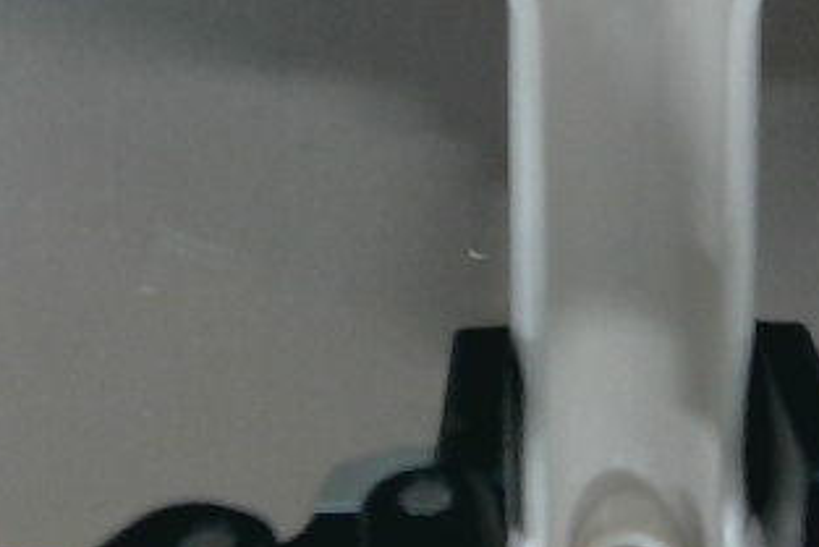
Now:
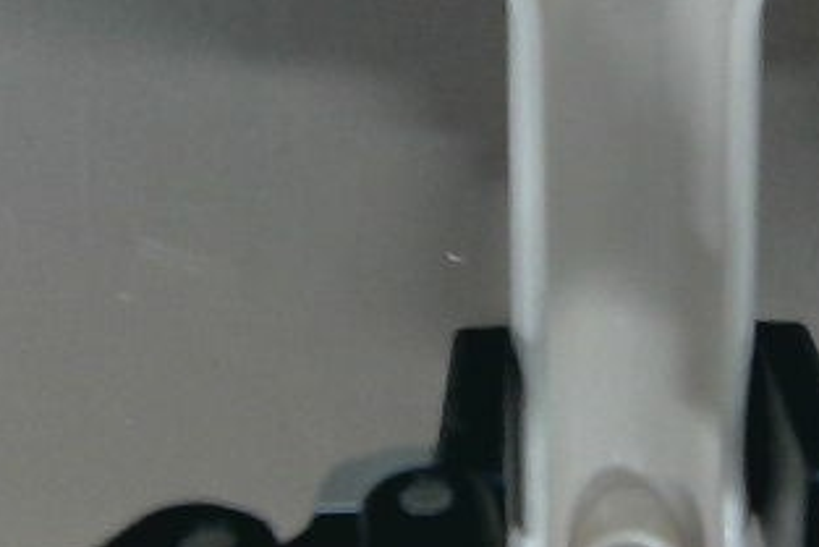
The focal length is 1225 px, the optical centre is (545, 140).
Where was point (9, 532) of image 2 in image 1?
[24, 526]
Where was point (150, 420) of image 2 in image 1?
[168, 414]
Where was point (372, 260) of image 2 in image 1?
[393, 257]
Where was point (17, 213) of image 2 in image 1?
[42, 205]
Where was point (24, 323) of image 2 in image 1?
[46, 315]
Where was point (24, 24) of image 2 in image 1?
[55, 17]
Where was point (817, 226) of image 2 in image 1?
out of view
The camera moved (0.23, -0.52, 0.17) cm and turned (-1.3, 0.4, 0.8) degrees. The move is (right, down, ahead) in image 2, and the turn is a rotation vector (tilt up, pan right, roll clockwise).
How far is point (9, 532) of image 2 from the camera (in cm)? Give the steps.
In image 1: (24, 526)
Lens distortion: small
With the camera's turn undone = (24, 526) rotated by (1.3, -0.4, -0.8) degrees = (23, 504)
Shift in y = 504 - 532 = -28 px
Pixels from centre = 504 - 140 = 364 px
Depth = (focal length * move down - pixels from centre * move ahead) / shift = (1225 * (-0.52) - 364 * 0.17) / (-28) = (-637 - 61.88) / (-28) = -698.88 / (-28) = 25.0 cm
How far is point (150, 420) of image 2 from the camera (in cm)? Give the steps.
In image 1: (168, 414)
Lens distortion: small
With the camera's turn undone = (168, 414) rotated by (1.3, -0.4, -0.8) degrees = (164, 391)
Shift in y = 391 - 420 = -29 px
Pixels from centre = 391 - 140 = 251 px
Depth = (focal length * move down - pixels from centre * move ahead) / shift = (1225 * (-0.52) - 251 * 0.17) / (-29) = (-637 - 42.67) / (-29) = -679.67 / (-29) = 23.4 cm
